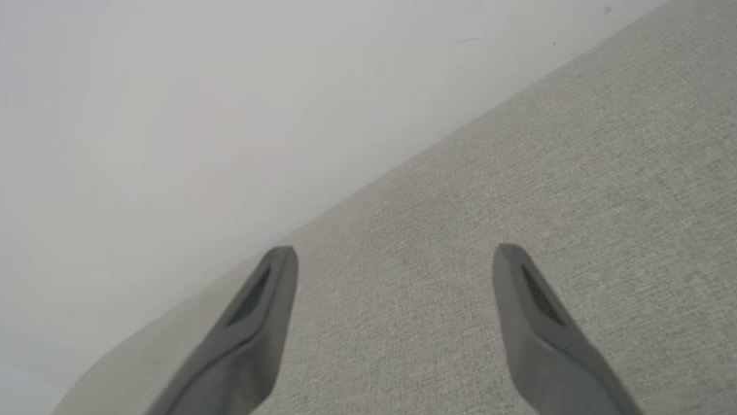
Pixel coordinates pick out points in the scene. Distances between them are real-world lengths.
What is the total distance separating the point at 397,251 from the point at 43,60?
51.9 cm

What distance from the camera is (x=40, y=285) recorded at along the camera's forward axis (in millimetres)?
800

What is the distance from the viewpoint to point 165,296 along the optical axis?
0.810 metres

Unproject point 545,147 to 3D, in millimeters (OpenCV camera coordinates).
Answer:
(122, -41, 326)

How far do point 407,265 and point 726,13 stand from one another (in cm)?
28.3

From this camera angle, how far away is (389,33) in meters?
0.553

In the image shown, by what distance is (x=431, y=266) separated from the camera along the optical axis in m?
0.314

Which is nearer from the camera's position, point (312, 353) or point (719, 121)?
point (719, 121)

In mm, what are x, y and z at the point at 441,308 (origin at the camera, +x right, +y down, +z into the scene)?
(43, 59, 283)

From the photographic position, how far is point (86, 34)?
56.0 cm

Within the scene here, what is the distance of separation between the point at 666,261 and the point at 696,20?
0.716ft

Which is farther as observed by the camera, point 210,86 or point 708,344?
point 210,86

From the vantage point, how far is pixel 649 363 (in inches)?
7.64

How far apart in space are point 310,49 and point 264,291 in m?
0.516

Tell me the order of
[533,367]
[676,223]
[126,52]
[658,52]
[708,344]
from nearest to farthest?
[533,367], [708,344], [676,223], [658,52], [126,52]

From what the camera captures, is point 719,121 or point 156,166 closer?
point 719,121

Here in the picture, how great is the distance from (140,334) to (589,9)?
0.679 meters

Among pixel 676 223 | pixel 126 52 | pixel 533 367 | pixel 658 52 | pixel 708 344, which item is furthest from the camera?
pixel 126 52

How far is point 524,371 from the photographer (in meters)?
0.085

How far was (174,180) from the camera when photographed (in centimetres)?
67.7

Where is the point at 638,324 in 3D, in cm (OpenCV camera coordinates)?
(11.6, 5.0, 20.6)

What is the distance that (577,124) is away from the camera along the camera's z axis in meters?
0.323

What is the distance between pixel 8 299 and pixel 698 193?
980 mm
